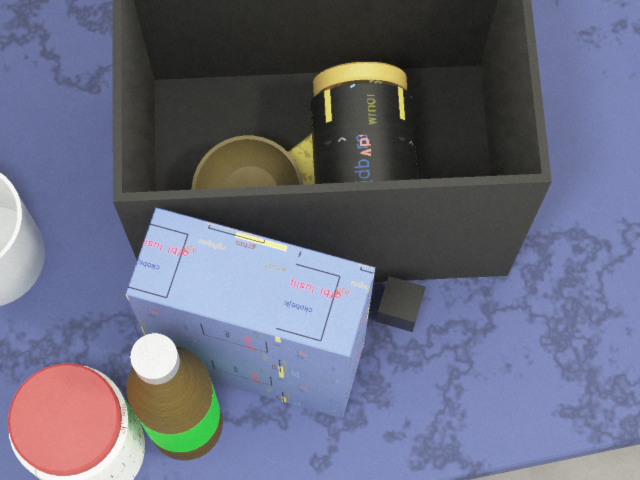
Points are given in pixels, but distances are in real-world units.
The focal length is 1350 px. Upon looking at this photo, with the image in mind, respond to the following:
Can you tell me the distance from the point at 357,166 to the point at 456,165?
0.494ft

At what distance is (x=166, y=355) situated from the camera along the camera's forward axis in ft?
2.86

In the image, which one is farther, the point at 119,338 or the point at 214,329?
the point at 119,338

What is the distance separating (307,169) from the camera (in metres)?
1.12

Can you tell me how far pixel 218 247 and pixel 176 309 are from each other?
51 millimetres

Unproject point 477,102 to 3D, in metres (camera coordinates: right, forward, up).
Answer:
(0.138, 1.178, 0.120)

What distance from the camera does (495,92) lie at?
1.11 metres

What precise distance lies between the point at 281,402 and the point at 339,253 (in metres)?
0.14

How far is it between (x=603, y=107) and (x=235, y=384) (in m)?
0.40

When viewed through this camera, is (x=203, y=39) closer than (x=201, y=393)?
No

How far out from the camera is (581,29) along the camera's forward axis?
120.5cm

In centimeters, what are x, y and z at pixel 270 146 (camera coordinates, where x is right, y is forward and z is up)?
(-4.1, 110.6, 7.7)

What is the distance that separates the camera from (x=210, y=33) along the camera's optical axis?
1106 mm

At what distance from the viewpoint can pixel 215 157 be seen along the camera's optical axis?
1.11 m

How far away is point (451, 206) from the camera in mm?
960

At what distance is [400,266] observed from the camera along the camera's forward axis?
1090 millimetres

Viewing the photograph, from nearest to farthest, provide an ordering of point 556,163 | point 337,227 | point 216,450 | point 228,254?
point 228,254 → point 337,227 → point 216,450 → point 556,163
